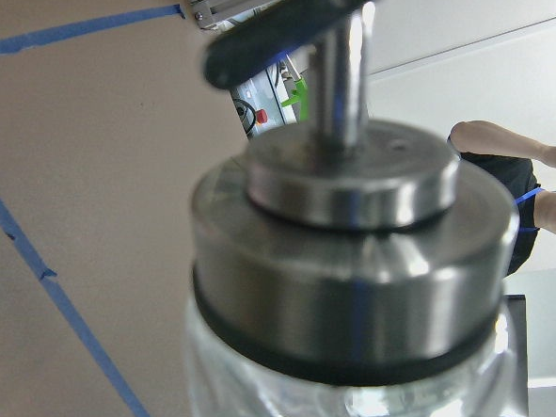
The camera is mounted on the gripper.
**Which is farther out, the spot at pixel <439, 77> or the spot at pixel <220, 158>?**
spot at pixel <439, 77>

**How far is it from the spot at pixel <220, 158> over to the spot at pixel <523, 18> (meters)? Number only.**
2.171

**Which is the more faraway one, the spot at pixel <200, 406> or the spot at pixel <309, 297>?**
spot at pixel <200, 406>

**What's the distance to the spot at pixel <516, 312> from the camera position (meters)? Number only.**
0.787

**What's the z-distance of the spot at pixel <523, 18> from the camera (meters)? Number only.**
2.077

